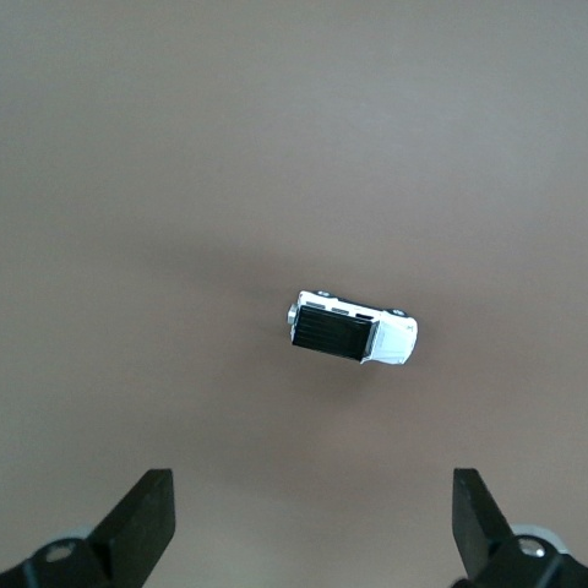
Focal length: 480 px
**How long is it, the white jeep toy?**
The true length of the white jeep toy, not its pixel size, is 13.0 cm.

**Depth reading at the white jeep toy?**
The depth at the white jeep toy is 45.6 cm.

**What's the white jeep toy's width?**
The white jeep toy measures 5.5 cm across.

